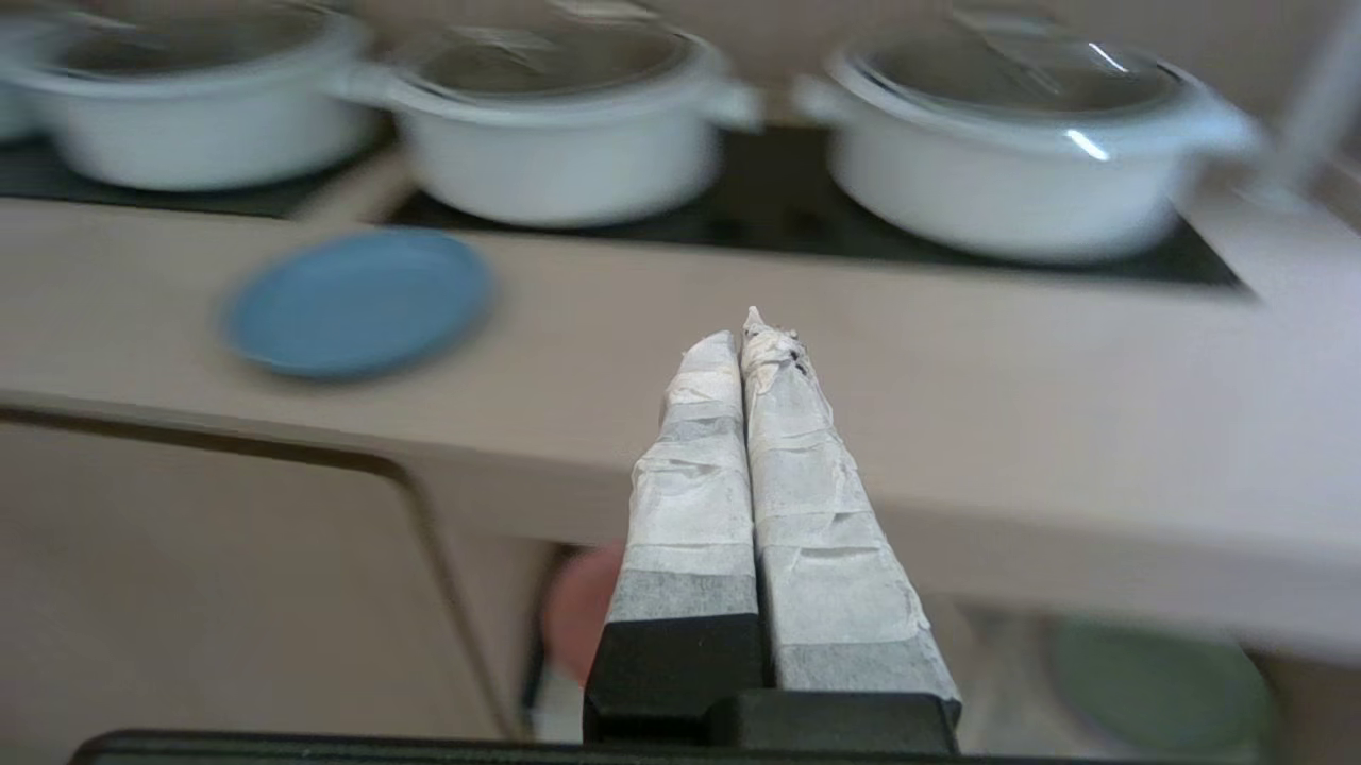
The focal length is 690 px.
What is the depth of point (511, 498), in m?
0.47
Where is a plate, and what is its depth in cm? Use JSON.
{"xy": [358, 302], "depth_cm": 57.1}
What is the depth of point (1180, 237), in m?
0.65
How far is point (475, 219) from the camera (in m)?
0.68
